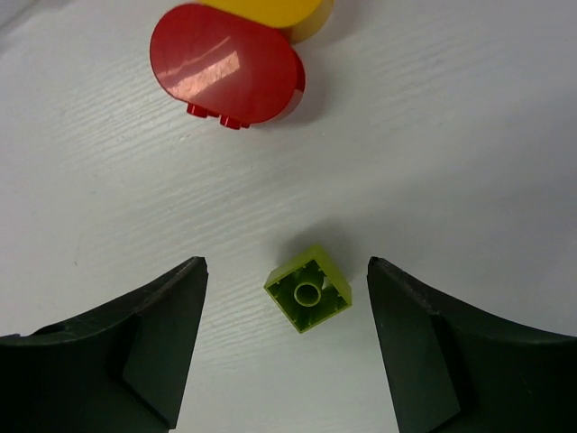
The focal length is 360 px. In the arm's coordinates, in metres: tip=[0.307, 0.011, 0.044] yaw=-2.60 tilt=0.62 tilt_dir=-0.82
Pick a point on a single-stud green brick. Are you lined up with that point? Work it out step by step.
Single-stud green brick: at (307, 288)
Spot straight below the gripper: (298, 234)
Gap right in the image: about 0.006 m
Gap up in the image: about -0.026 m
Image right, in the arm's axes = (cos(yaw), sin(yaw)) = (cos(-2.60), sin(-2.60)) = (-0.857, -0.516)
Image up, in the arm's axes = (-sin(yaw), cos(yaw)) = (0.516, -0.857)
Move = gap right * image right + gap up * image up = 0.006 * (-0.857, -0.516) + (-0.026) * (0.516, -0.857) = (-0.019, 0.019) m
Goal = tip + move = (0.307, 0.011) + (-0.019, 0.019) = (0.288, 0.030) m
Length of the move = sqrt((-0.019)^2 + 0.019^2) = 0.027 m
Lined up (within 0.02 m)? 0.027 >= 0.02, so no
